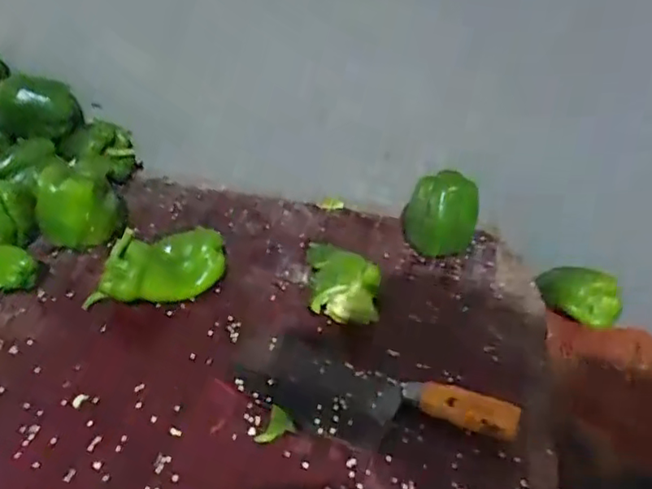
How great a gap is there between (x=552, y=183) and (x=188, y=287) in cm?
37.1

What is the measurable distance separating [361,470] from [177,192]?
482 millimetres

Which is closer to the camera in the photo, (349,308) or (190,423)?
(190,423)

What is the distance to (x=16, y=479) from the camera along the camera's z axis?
473 millimetres

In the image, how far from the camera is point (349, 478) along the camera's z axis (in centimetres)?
48.6

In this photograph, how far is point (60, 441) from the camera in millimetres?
502

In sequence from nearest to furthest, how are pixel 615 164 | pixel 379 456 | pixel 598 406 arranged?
pixel 615 164, pixel 379 456, pixel 598 406

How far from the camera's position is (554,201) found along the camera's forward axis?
510 millimetres

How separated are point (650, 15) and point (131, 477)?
0.463 meters

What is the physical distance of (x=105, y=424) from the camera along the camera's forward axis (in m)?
0.519

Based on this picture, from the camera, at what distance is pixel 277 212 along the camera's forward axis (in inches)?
30.98

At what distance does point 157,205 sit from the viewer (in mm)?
778

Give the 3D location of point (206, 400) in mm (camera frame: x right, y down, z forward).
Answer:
(-108, 140, 548)

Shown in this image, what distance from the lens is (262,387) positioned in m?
0.555

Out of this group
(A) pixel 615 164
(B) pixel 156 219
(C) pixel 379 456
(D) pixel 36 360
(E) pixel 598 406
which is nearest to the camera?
(A) pixel 615 164

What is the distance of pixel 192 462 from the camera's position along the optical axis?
490 millimetres

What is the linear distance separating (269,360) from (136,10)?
0.556 meters

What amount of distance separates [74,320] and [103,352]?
0.185 feet

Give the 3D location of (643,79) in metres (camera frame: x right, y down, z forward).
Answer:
(0.181, -0.094, 0.347)

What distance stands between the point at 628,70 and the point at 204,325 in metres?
0.447

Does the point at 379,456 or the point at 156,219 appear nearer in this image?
the point at 379,456

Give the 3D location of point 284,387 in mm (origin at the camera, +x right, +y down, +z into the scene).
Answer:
(-37, 130, 553)

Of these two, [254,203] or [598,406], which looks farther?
[254,203]
